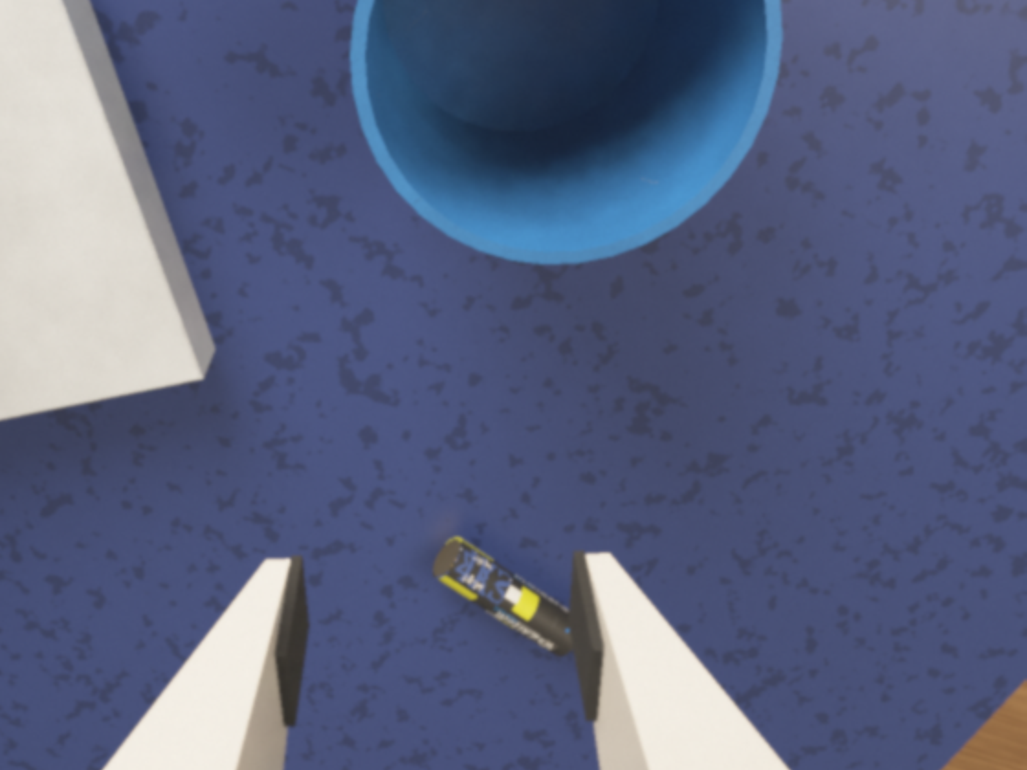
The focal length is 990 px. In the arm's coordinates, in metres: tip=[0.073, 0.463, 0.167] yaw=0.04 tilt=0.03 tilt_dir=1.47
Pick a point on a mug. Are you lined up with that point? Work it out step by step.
Mug: at (571, 61)
Spot straight below the gripper: (428, 142)
Gap right in the picture ≈ 0.045 m
Gap up in the picture ≈ 0.026 m
Picture right, in the arm's axes = (cos(yaw), sin(yaw)) = (cos(0.04), sin(0.04)) = (0.999, 0.040)
Picture up, in the arm's axes = (-sin(yaw), cos(yaw)) = (-0.040, 0.999)
Move = gap right × picture right + gap up × picture up = 0.045 × (0.999, 0.040) + 0.026 × (-0.040, 0.999) = (0.044, 0.028) m
New position = tip + move = (0.073, 0.463) + (0.044, 0.028) = (0.117, 0.491) m
Length of the move = √(0.044² + 0.028²) = 0.052 m
Lined up (within 0.02 m)? 0.052 ≥ 0.02, so no
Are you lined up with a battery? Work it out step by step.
Battery: at (503, 594)
Spot straight below the gripper: (428, 142)
Gap right in the picture ≈ 0.026 m
Gap up in the picture ≈ -0.175 m
Picture right, in the arm's axes = (cos(yaw), sin(yaw)) = (cos(0.04), sin(0.04)) = (0.999, 0.040)
Picture up, in the arm's axes = (-sin(yaw), cos(yaw)) = (-0.040, 0.999)
Move = gap right × picture right + gap up × picture up = 0.026 × (0.999, 0.040) + (-0.175) × (-0.040, 0.999) = (0.033, -0.174) m
New position = tip + move = (0.073, 0.463) + (0.033, -0.174) = (0.106, 0.289) m
Length of the move = √(0.033² + (-0.174)²) = 0.177 m
Lined up (within 0.02 m)? 0.177 ≥ 0.02, so no
